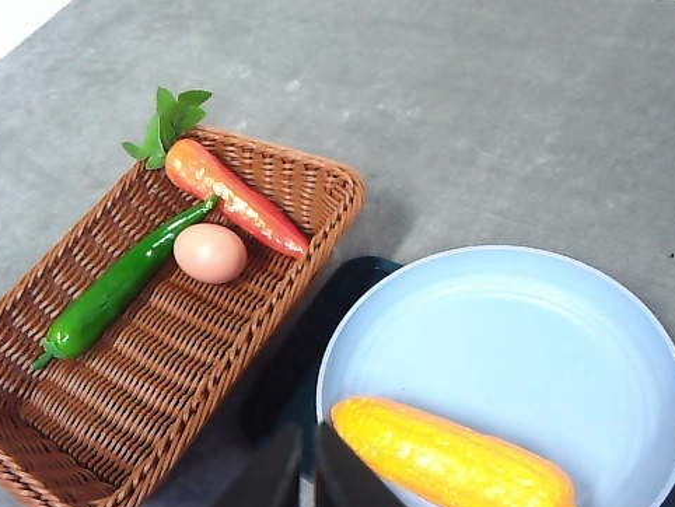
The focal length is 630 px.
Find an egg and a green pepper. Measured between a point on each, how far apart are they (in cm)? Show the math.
Egg: at (210, 252), depth: about 45.8 cm
Green pepper: at (118, 290), depth: about 47.0 cm
Difference in the image plane: about 7.6 cm
Depth difference = 47.0 - 45.8 = 1.2 cm
Straight-line distance = sqrt(difference in the image plane^2 + depth difference^2) = sqrt(7.6^2 + 1.2^2) = 7.7 cm
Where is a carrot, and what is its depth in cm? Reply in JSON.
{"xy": [234, 198], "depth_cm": 48.1}
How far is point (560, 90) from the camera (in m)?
0.55
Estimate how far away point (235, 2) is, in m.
0.79
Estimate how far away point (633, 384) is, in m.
0.36
